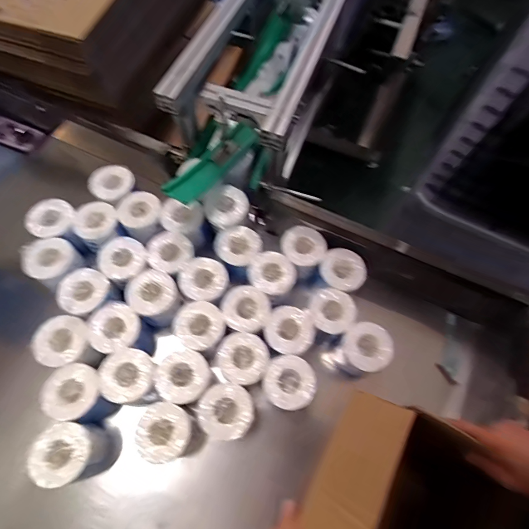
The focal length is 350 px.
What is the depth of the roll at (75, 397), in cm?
68.0
